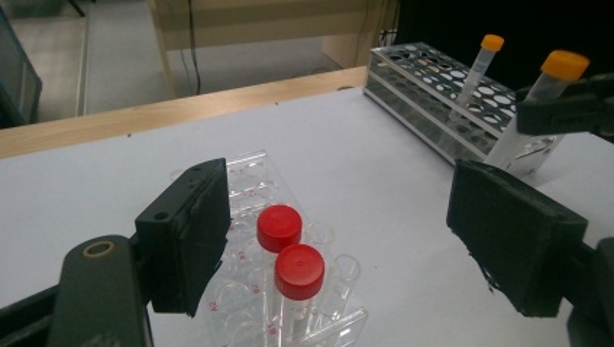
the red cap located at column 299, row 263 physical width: 0.019 m
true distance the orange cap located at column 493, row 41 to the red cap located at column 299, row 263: 0.360 m
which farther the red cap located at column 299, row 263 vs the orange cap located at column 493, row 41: the orange cap
